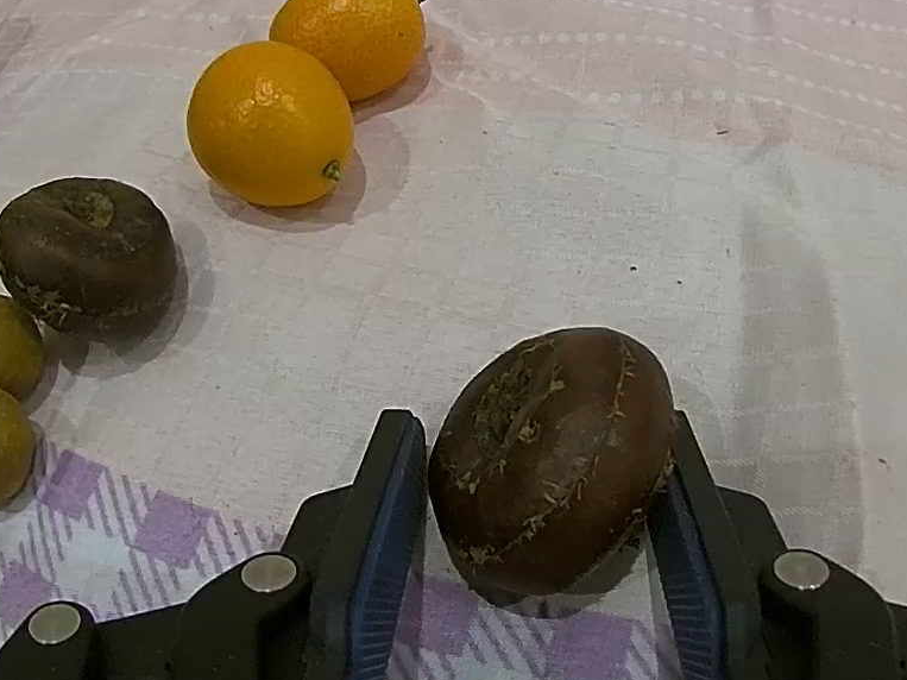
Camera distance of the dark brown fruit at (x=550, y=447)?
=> I'd estimate 0.095 meters.
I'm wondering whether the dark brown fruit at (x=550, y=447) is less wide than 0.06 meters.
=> yes
